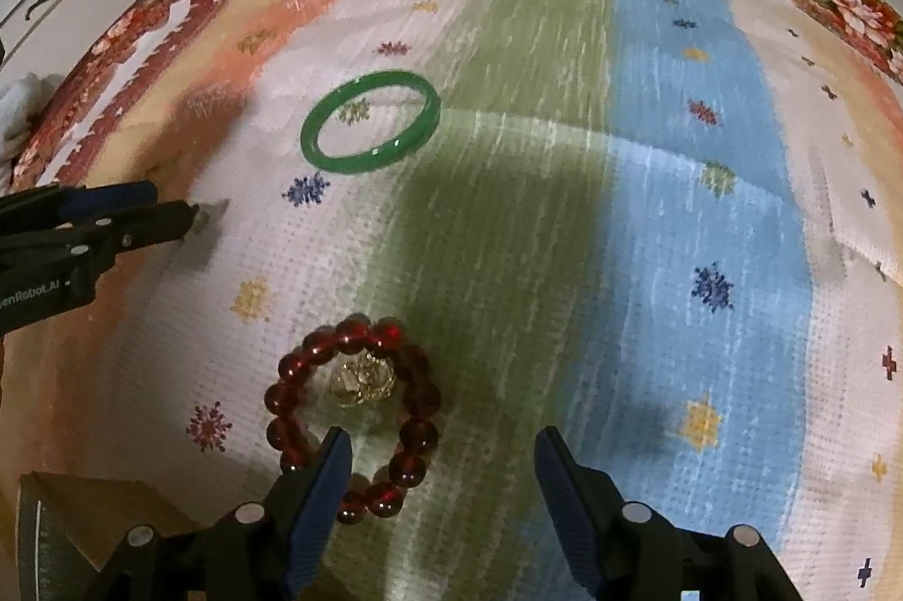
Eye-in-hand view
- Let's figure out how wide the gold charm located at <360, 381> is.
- About 1.7 cm.
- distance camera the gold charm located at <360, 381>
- Around 14.6 cm.
